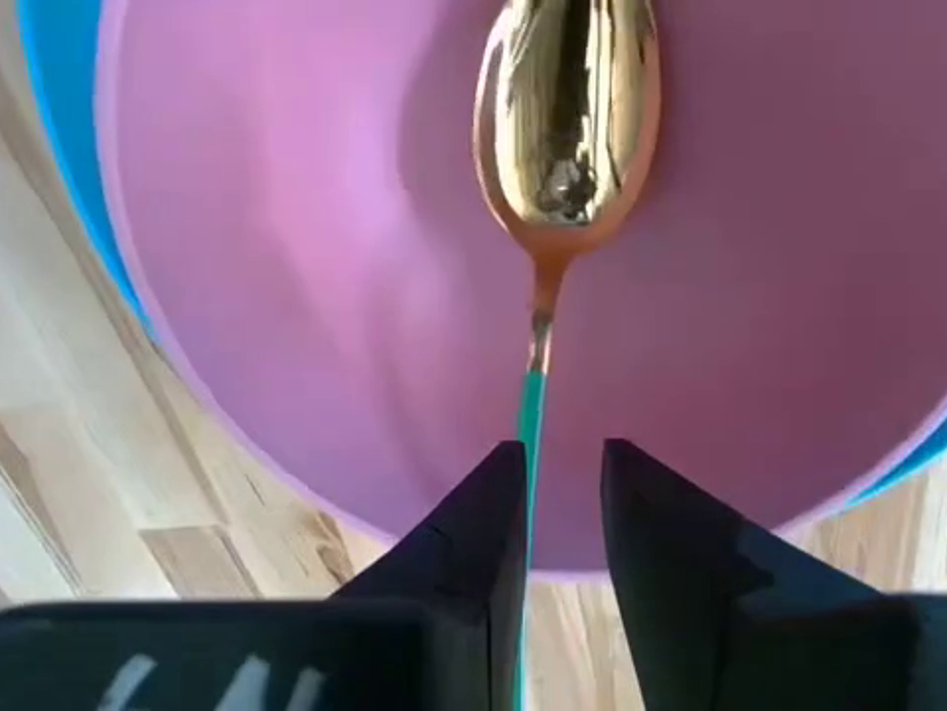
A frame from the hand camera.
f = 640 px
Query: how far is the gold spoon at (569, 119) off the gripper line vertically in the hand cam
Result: 55 mm up
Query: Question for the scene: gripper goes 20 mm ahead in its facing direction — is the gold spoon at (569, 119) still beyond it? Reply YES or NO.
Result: YES
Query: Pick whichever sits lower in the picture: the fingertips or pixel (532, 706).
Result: pixel (532, 706)
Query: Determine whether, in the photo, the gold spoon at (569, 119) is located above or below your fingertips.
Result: above
